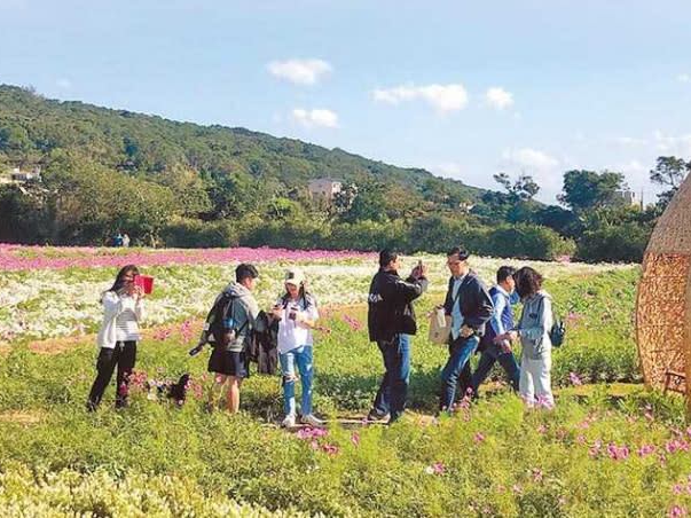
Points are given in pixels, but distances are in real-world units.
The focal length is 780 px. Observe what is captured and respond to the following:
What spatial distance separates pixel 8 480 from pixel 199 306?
1170 cm

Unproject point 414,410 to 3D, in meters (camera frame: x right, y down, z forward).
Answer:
(0.79, 1.75, 9.07)

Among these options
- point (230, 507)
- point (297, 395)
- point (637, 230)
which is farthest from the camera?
point (637, 230)

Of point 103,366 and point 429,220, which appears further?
point 429,220

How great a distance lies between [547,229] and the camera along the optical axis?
4119 cm

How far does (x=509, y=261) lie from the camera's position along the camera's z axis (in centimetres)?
3649

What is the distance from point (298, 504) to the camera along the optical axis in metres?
5.48

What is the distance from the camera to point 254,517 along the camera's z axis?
5082mm

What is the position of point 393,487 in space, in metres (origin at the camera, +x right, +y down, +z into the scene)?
(0.33, 1.58, 5.42)

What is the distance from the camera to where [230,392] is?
7851 millimetres

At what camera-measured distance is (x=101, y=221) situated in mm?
48790

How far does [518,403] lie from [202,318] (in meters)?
10.4

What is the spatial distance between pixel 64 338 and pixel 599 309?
36.4ft

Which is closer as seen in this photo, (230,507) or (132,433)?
(230,507)

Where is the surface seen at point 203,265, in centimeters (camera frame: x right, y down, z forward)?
(-463, 21, 2549)

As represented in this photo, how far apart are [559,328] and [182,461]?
13.8 ft

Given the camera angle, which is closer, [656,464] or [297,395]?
[656,464]

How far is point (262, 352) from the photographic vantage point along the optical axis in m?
7.91

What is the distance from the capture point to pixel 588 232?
4139cm

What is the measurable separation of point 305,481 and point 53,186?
47864 millimetres

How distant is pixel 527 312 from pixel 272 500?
3.65 metres

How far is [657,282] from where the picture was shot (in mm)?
9643

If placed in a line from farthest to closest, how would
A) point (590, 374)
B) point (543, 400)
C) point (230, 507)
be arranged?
point (590, 374) > point (543, 400) > point (230, 507)
